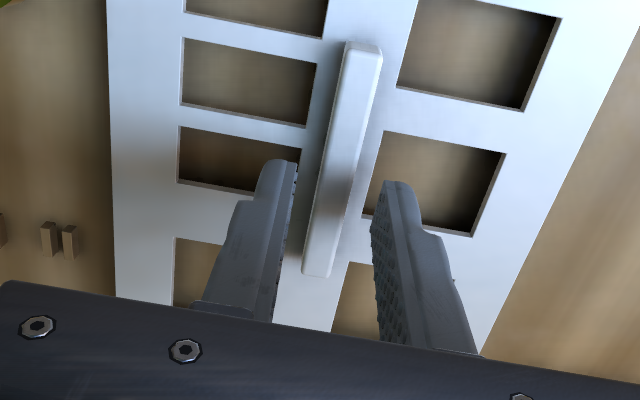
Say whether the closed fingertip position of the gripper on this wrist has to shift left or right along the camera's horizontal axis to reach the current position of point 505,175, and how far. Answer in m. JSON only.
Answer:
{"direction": "right", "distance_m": 0.065}

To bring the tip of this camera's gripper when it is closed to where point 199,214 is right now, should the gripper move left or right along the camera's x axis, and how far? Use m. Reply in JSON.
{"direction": "left", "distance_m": 0.054}

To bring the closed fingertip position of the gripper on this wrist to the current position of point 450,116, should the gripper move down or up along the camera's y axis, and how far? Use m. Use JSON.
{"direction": "up", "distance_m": 0.028}

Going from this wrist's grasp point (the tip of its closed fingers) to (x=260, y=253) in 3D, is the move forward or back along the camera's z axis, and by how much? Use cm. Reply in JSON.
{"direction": "back", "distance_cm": 5.2}

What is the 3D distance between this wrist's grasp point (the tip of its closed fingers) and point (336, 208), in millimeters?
14

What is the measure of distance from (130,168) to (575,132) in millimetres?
165

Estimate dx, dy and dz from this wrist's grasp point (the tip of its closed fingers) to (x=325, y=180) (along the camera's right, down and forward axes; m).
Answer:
(-0.003, -0.006, 0.008)

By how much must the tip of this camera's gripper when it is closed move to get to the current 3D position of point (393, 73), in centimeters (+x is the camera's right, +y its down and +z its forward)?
(2.0, -4.2, 0.2)

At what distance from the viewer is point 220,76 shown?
0.19 metres

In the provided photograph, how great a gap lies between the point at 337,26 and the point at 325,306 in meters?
0.12

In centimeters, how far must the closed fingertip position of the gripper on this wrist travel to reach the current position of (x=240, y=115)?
4.7

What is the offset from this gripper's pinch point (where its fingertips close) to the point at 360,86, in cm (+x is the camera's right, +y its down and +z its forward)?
(0.8, -3.5, -0.9)

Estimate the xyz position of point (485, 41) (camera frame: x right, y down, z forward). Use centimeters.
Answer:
(5.9, -5.7, 17.6)

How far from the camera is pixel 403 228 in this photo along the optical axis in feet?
0.45

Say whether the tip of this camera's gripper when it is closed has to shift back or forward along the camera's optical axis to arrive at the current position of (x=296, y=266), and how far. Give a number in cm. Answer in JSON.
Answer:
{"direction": "forward", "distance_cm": 4.5}

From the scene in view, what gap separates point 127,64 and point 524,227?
161 millimetres

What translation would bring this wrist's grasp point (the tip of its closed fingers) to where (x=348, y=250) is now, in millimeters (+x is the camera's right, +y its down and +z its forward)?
(7, 22, 40)

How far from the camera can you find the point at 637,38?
0.17 m

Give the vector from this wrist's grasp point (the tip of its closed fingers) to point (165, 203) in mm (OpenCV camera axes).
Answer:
(-67, 3, 32)

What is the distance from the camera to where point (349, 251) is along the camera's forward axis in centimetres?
20.5
